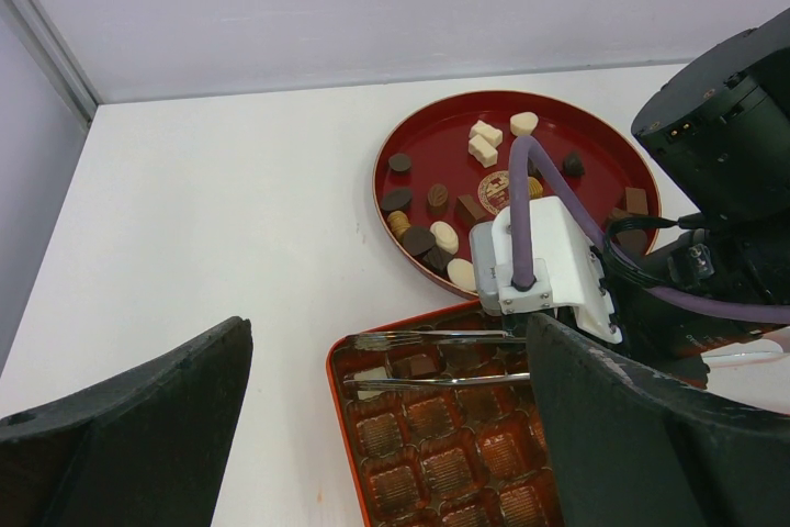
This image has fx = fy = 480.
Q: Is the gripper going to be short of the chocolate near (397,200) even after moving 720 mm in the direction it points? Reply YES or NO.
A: NO
